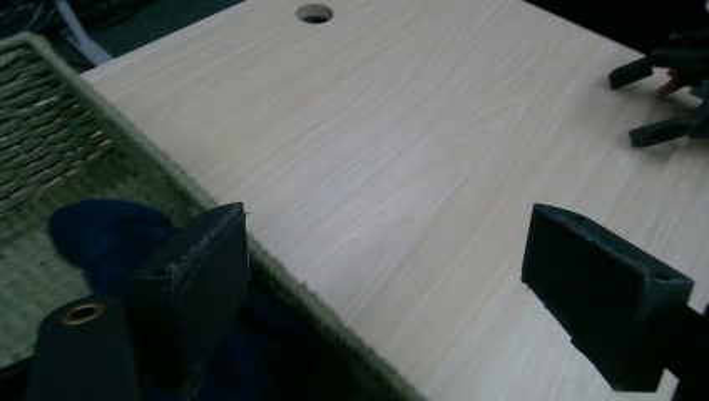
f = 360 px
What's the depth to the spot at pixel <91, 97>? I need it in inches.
8.1 inches.

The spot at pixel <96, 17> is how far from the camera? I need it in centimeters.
154.8 centimeters.

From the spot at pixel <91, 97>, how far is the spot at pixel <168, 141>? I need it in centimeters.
13.7 centimeters.

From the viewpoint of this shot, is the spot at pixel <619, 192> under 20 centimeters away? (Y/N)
N.

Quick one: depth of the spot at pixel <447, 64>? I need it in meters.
0.432 meters.

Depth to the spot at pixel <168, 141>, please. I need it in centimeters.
34.1 centimeters.

